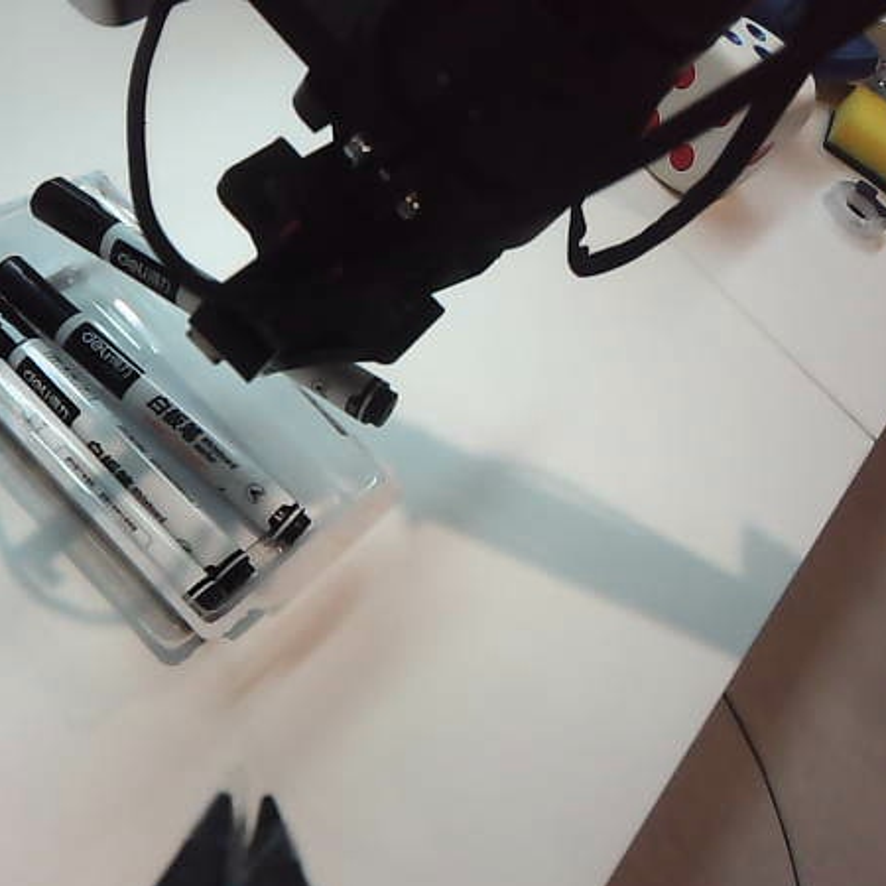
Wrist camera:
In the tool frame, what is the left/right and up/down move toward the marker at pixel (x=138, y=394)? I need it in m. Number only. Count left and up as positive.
[0.060, -0.050]
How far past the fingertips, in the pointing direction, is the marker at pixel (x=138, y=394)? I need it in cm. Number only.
22.7
